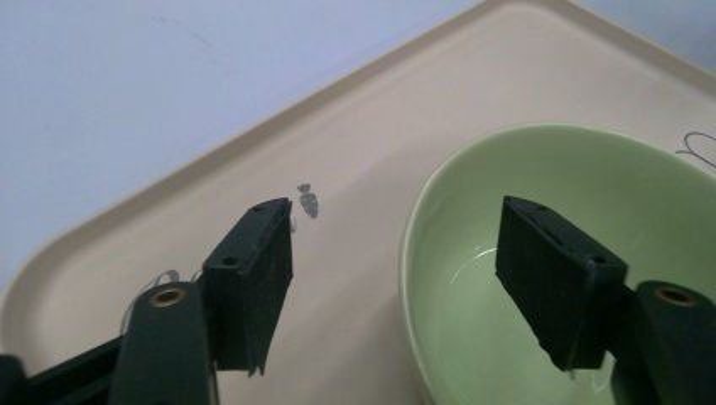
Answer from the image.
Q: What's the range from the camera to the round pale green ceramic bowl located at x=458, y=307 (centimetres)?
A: 15.4 centimetres
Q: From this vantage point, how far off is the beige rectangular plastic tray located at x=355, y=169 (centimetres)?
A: 18.8 centimetres
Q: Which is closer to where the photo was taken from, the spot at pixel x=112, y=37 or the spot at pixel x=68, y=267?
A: the spot at pixel x=68, y=267
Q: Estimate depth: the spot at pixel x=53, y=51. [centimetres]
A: 22.2 centimetres
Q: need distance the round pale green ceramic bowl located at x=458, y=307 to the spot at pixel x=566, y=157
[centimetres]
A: 7.3 centimetres
